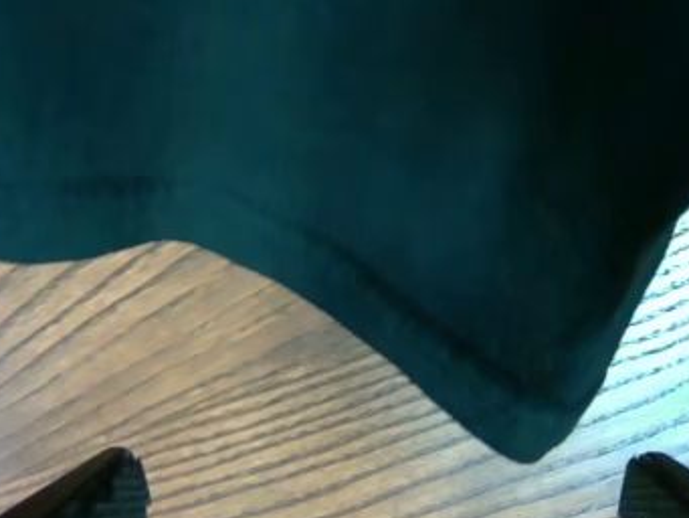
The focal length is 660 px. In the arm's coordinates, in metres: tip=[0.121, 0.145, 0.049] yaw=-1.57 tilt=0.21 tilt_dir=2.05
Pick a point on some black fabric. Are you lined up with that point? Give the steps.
Black fabric: pixel (403, 88)
Where the gripper would land: (430, 287)
Error right in the image ≈ -0.007 m
Error up in the image ≈ 0.042 m
Image right, in the arm's axes = (cos(yaw), sin(yaw)) = (cos(-1.57), sin(-1.57)) = (0.001, -1.000)
Image up, in the arm's axes = (-sin(yaw), cos(yaw)) = (1.000, 0.001)
Move = error right · image right + error up · image up = -0.007 · (0.001, -1.000) + 0.042 · (1.000, 0.001) = (0.042, 0.007) m
Goal = tip + move = (0.121, 0.145) + (0.042, 0.007) = (0.163, 0.152) m
Length of the move = √(0.042² + 0.007²) = 0.043 m
Lined up (within 0.02 m)? 0.043 ≥ 0.02, so no
